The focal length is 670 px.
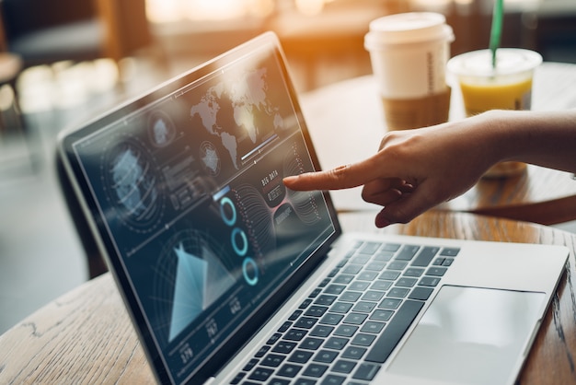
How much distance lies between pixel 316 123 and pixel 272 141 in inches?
21.7

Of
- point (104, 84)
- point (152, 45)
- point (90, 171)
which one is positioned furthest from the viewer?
point (104, 84)

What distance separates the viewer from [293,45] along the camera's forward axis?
3732 millimetres

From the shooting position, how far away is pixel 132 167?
2.07ft

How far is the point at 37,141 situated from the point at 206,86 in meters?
3.14

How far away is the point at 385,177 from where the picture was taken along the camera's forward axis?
741mm

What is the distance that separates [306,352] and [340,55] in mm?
4024

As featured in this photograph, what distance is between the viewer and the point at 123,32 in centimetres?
346

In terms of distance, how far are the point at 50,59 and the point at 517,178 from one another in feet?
9.33

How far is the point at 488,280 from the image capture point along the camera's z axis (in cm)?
75

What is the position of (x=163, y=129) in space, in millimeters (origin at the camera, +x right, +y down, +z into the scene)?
(-125, -63, 674)

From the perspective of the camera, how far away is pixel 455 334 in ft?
2.14

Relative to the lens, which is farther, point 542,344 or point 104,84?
point 104,84

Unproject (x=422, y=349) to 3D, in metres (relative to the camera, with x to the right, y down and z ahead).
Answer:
(0.13, 0.15, 0.64)

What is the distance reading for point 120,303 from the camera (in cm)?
83

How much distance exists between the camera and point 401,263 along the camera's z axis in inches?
31.7

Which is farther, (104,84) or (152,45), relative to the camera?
(104,84)

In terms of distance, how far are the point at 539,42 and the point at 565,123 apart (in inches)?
90.5

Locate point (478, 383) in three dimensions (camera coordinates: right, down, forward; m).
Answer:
(0.16, 0.16, 0.58)

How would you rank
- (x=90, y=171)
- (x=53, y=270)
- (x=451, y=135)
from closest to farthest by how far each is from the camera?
(x=90, y=171)
(x=451, y=135)
(x=53, y=270)

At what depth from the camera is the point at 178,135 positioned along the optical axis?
0.69 m

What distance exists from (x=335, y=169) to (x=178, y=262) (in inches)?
8.3
